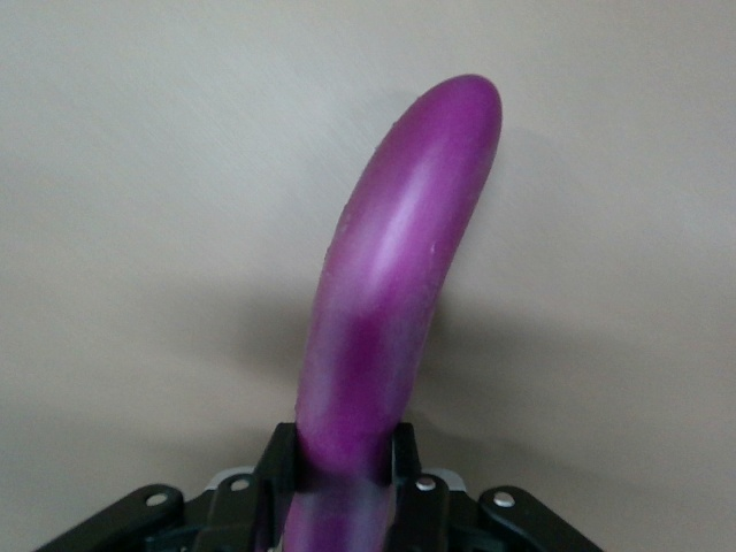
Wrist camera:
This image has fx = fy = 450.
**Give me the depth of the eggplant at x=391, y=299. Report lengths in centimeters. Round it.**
12

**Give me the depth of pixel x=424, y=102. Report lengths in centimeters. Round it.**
12

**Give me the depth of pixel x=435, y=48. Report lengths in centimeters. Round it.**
17

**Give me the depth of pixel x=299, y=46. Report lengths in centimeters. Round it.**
17

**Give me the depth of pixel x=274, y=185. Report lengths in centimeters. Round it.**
17

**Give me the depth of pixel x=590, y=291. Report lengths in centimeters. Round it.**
18

